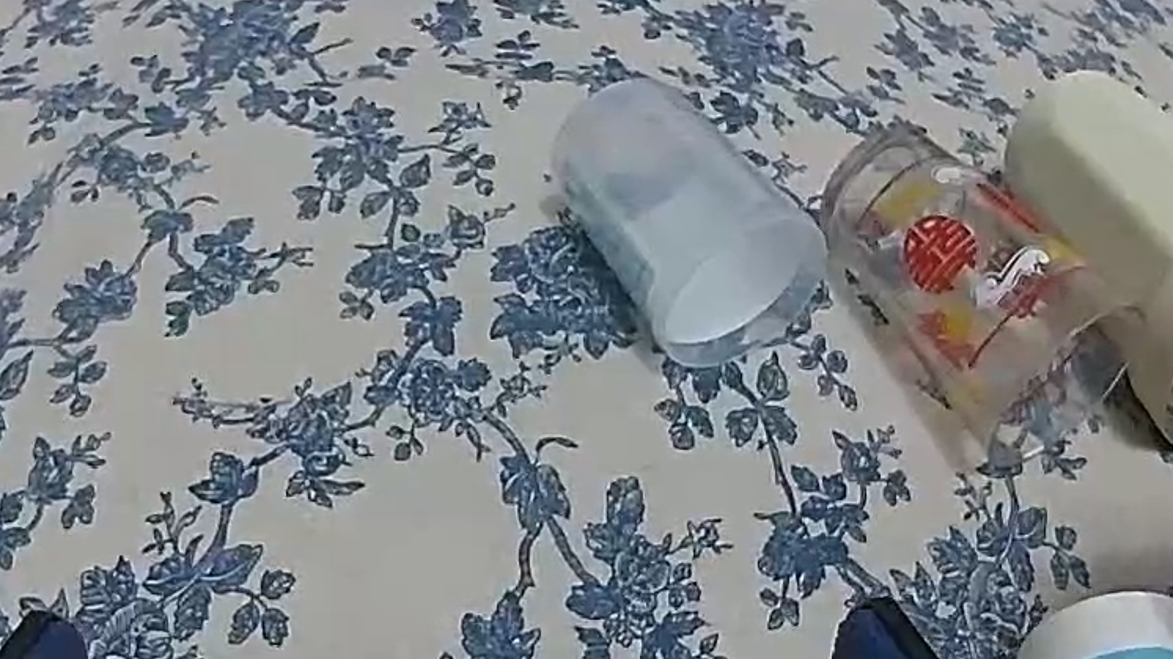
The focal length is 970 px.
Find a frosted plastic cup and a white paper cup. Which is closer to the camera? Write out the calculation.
Frosted plastic cup: pixel (714, 254), depth ≈ 27.8 cm
White paper cup: pixel (1115, 658), depth ≈ 17.3 cm
Compare the depths: 17.3 < 27.8
Closer: white paper cup
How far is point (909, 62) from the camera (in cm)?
44.1
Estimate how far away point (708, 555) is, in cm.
24.9
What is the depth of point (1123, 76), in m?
0.464
